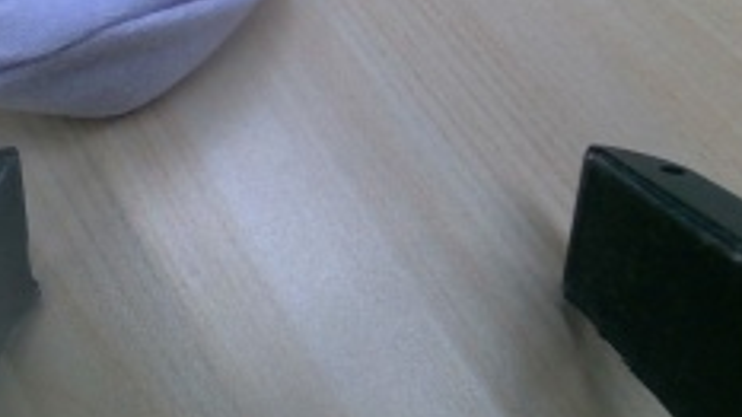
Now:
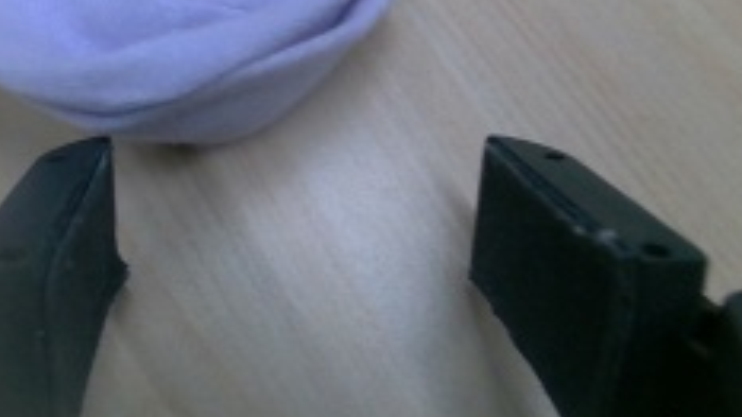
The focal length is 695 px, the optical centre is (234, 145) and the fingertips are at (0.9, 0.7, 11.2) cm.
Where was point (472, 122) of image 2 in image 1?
[372, 97]
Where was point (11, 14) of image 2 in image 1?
out of view
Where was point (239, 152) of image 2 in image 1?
[133, 128]
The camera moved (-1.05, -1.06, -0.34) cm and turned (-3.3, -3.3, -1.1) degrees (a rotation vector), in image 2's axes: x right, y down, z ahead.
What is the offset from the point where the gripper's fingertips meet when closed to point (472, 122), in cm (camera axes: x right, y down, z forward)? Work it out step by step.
In image 1: (372, 97)
Lens distortion: small
With the camera's turn undone = (372, 97) rotated by (3.3, 3.3, 1.1) degrees = (416, 59)
Parallax in y = 59 − 122 = -63 px
Pixels from centre = 59 − 145 = -86 px
Depth = (focal length × move down − pixels from centre × move ahead) / parallax = (695 × (-1.06) − (-86) × (-0.34)) / (-63) = (-736.7 − 29.24) / (-63) = -765.94 / (-63) = 12.2 cm
Right of the camera = (x − centre x) × depth / focal length = (472 − 234) × 12.2 / 695 = 4.2 cm
Down from the camera = (y − centre y) × depth / focal length = (122 − 145) × 12.2 / 695 = -0.4 cm
Offset = (right, down, depth) − fingertips = (4.2, -0.4, 12.2) − (0.9, 0.7, 11.2) = (3.3, -1.1, 1.0) cm
Would the fingertips close on that exact spot? maybe
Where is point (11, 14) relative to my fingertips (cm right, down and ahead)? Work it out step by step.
In image 1: out of view, so can't triangulate
Estimated depth ≈ 12.5 cm
Right of the camera = (x − centre x) × depth / focal length = (11 − 234) × 12.5 / 695 = -4.0 cm
Down from the camera = (y − centre y) × depth / focal length = (14 − 145) × 12.5 / 695 = -2.4 cm
Offset = (right, down, depth) − fingertips = (-4.0, -2.4, 12.5) − (0.9, 0.7, 11.2) = (-4.9, -3.1, 1.3) cm
Would the fingertips close on that exact spot? no
